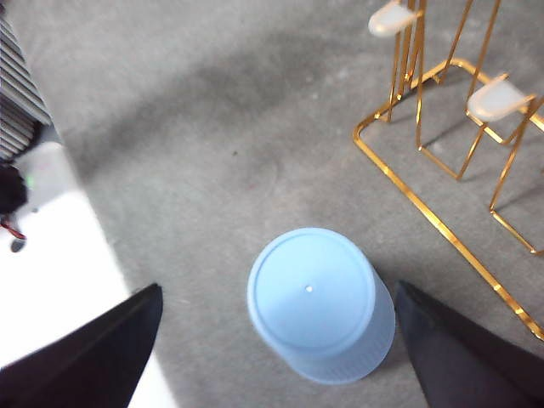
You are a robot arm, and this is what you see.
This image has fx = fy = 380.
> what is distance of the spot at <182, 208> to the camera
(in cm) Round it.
The depth is 37cm.
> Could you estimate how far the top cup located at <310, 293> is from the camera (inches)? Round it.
8in from the camera.
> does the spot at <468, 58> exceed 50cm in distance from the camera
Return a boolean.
false
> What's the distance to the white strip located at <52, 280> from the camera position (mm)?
It's 374mm away.
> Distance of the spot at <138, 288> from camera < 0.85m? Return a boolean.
true
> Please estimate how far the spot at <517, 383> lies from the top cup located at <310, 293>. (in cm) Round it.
Straight line: 14cm.
